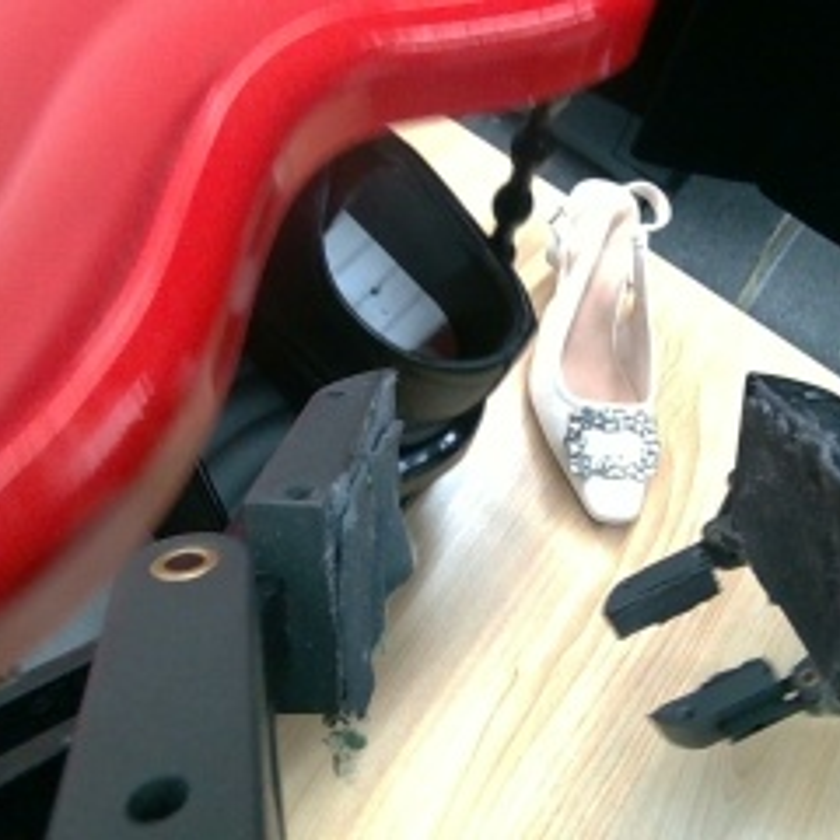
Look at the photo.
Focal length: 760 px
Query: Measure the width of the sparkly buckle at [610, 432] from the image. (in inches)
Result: 2.2 inches
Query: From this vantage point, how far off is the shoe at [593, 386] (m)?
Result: 0.484 metres
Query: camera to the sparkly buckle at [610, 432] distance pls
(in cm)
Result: 44.9 centimetres
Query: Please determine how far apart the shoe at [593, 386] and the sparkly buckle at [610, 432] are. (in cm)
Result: 4.6 centimetres
